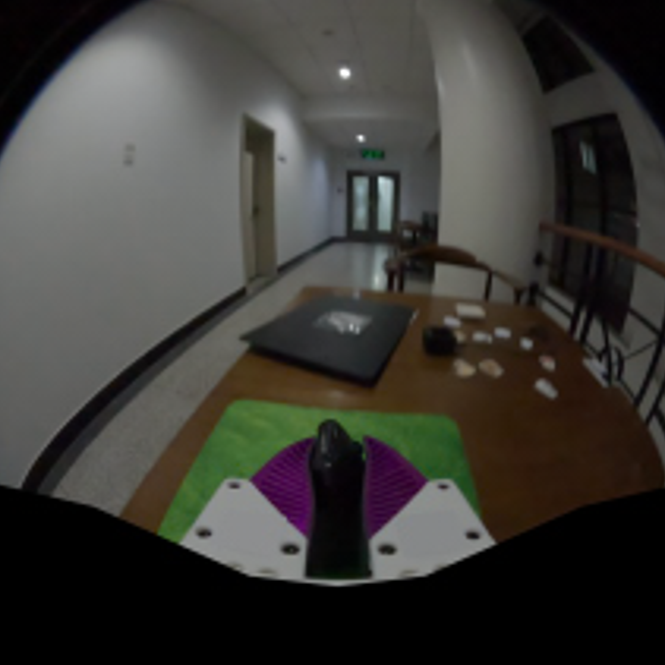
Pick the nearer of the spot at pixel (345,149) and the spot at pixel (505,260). The spot at pixel (505,260) is nearer the lens.
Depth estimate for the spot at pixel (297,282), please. About 11.5 feet from the camera.
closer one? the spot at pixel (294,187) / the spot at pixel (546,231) It's the spot at pixel (546,231).
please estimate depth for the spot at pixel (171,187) Around 5.0 feet.
